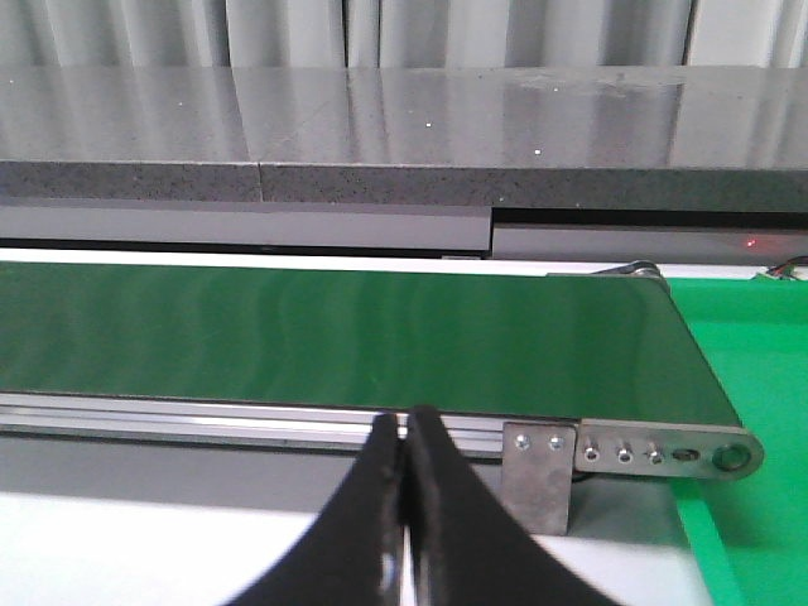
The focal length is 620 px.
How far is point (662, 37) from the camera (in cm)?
102.4
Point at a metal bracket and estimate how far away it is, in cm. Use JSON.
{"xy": [537, 451], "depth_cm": 28.8}
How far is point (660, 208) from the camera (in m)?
0.547
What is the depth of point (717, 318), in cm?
47.6
